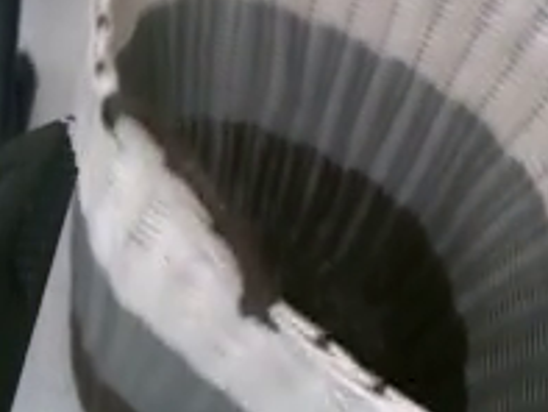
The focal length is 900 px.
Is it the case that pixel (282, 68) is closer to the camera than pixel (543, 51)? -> No.
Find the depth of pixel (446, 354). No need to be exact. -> 82 cm.
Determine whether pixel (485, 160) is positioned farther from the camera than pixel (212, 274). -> Yes.
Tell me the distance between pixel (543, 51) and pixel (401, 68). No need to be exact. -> 14 cm.
